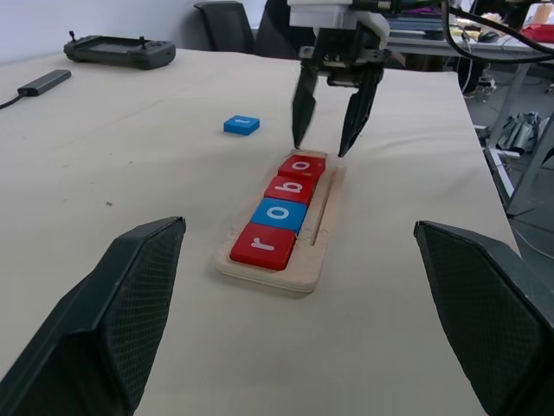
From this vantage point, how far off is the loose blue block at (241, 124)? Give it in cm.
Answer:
Around 37.3 centimeters
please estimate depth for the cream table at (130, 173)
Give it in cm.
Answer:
Around 29.4 centimeters
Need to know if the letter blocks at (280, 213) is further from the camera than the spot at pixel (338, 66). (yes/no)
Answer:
No
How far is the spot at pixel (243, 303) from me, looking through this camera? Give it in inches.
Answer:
Around 7.2 inches
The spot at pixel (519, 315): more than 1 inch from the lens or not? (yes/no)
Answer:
Yes
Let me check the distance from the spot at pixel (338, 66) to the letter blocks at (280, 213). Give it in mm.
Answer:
Around 133 millimeters
